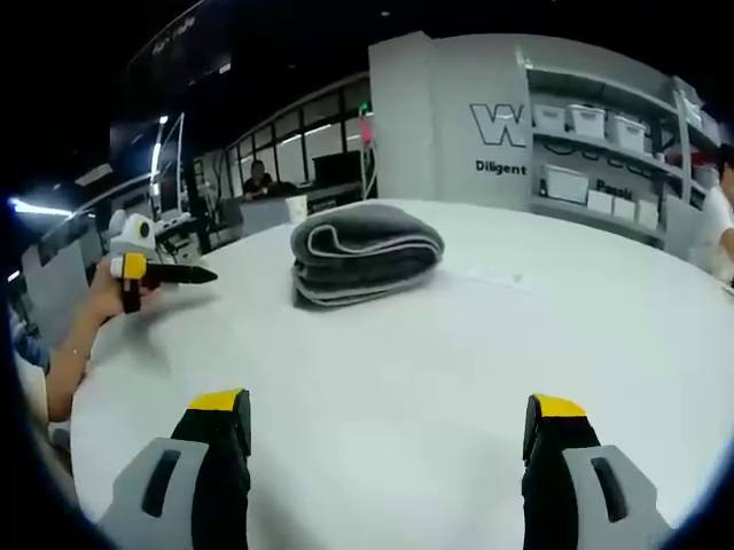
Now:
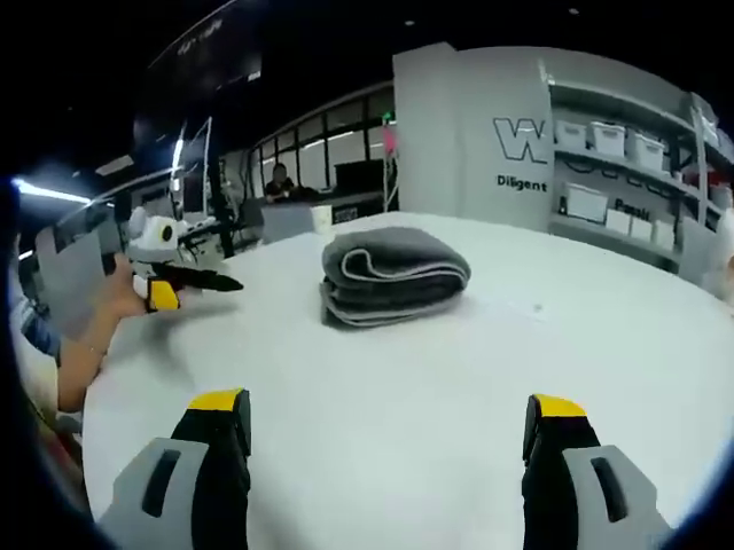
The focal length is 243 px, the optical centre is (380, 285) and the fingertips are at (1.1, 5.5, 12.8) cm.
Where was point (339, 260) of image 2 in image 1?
[305, 238]
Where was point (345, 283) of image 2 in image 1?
[313, 261]
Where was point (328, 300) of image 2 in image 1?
[297, 281]
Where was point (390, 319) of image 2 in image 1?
[362, 296]
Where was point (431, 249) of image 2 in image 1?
[400, 221]
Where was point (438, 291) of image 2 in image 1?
[411, 265]
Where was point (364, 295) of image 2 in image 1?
[332, 272]
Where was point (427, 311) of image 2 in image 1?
[400, 286]
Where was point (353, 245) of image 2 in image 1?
[319, 222]
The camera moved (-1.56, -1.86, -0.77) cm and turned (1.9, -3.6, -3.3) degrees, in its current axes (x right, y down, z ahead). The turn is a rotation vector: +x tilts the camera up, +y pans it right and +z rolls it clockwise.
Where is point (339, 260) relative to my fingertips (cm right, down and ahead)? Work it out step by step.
In image 1: (305, 238)
Lens distortion: too large to triangulate
Depth ≈ 25.4 cm
Right of the camera = (x − centre x) × depth ÷ focal length = (339 − 380) × 25.4 ÷ 243 = -4.3 cm
Down from the camera = (y − centre y) × depth ÷ focal length = (260 − 285) × 25.4 ÷ 243 = -2.6 cm
Offset = (right, down, depth) − fingertips = (-4.3, -2.6, 25.4) − (1.1, 5.5, 12.8) = (-5.4, -8.1, 12.6) cm
Would the fingertips close on that exact spot? no
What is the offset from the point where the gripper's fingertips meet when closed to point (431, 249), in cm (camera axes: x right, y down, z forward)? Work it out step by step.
In image 1: (400, 221)
Lens distortion: small
Corrected for the turn = (400, 221) rotated by (-1.9, 3.6, 3.3) degrees = (419, 231)
Disparity in y = 231 − 249 = -18 px
Pixels from centre = 231 − 285 = -54 px
Depth = (focal length × move down − pixels from centre × move ahead) ÷ disparity = (243 × (-1.86) − (-54) × (-0.77)) ÷ (-18) = (-451.98 − 41.58) ÷ (-18) = -493.56 ÷ (-18) = 27.4 cm
Right of the camera ≈ 6.0 cm
Down from the camera ≈ -4.2 cm
Offset = (right, down, depth) − fingertips = (6.0, -4.2, 27.4) − (1.1, 5.5, 12.8) = (4.9, -9.7, 14.6) cm
Would the fingertips close on that exact spot? no
